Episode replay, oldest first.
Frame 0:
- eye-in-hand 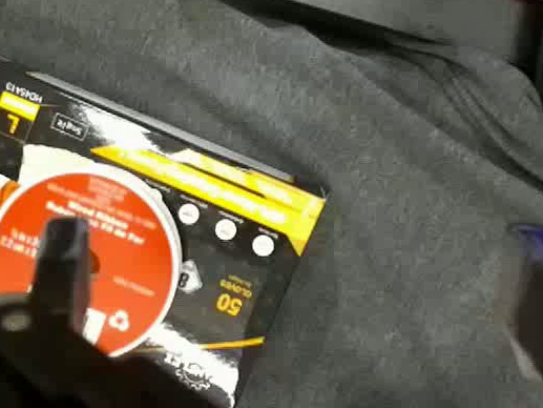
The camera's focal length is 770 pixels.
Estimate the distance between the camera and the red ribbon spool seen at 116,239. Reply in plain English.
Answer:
15.2 inches from the camera.
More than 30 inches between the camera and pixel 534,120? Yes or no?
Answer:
No.
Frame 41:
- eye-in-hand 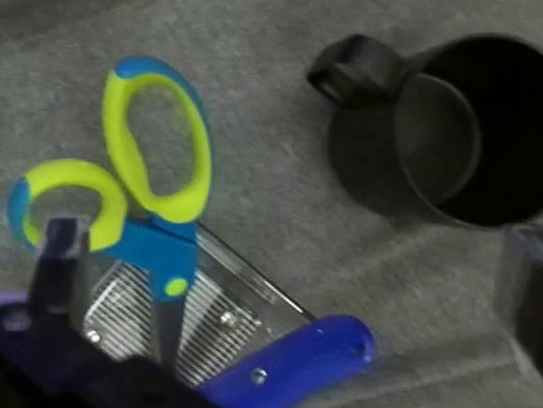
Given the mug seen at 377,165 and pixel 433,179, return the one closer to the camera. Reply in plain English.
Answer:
It's the mug seen at 377,165.
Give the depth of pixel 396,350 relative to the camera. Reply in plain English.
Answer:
It's about 17.2 inches away.
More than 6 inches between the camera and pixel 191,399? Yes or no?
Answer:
No.
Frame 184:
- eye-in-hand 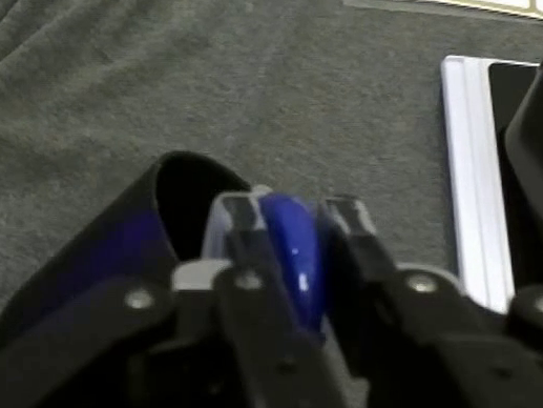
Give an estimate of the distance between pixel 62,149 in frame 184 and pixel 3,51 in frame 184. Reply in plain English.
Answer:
The distance is about 2.5 inches.
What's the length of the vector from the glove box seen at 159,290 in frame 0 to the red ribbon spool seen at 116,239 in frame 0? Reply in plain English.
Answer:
1.3 inches or so.
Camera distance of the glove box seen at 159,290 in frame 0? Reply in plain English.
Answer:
Roughly 15.4 inches.
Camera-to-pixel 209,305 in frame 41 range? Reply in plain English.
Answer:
Its depth is about 16.2 inches.
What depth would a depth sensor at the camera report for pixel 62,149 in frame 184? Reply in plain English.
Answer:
Around 14.3 inches.
